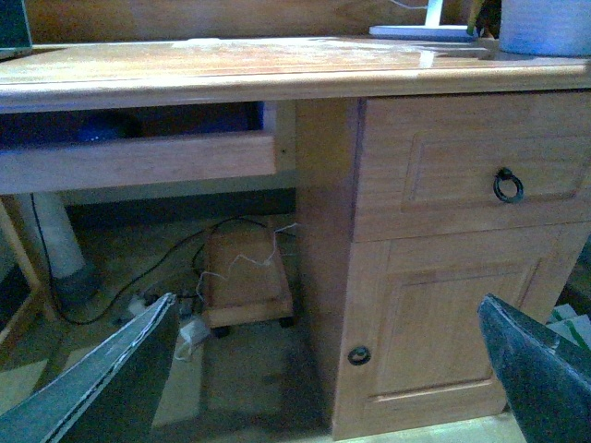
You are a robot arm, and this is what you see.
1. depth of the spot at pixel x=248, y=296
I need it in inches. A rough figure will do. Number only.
44
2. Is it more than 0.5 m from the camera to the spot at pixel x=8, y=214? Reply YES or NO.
YES
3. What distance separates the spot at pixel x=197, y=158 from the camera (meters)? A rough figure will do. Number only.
0.40
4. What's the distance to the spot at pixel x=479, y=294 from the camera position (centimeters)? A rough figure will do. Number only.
62
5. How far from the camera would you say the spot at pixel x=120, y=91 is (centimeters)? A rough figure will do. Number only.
35
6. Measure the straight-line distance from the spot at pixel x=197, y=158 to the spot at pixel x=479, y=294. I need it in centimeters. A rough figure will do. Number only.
51
